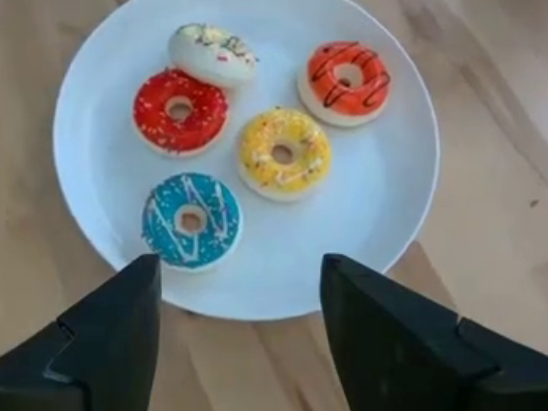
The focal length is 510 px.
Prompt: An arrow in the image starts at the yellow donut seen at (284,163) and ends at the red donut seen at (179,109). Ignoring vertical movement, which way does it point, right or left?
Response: left

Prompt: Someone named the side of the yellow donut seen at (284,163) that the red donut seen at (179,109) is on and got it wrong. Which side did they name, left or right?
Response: right

